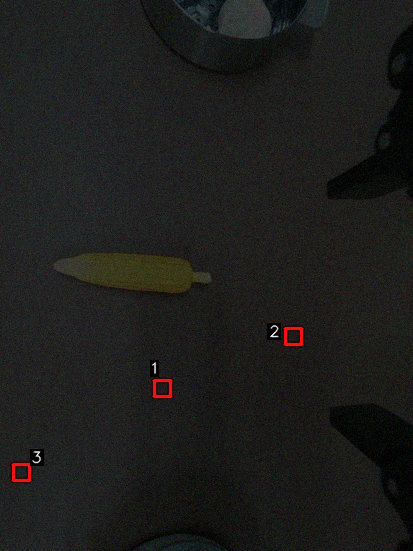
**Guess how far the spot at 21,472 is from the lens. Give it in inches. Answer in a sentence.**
In camera coordinates, the spot at 21,472 has a depth of 18.1 inches.

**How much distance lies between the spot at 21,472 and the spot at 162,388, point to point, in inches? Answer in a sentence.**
The distance of the spot at 21,472 from the spot at 162,388 is about 8.3 inches.

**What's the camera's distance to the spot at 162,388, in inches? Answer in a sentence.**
The spot at 162,388 sits 20.1 inches from the camera.

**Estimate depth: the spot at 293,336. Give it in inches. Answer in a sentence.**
Seen from the camera, the spot at 293,336 lies at a depth of 22.3 inches.

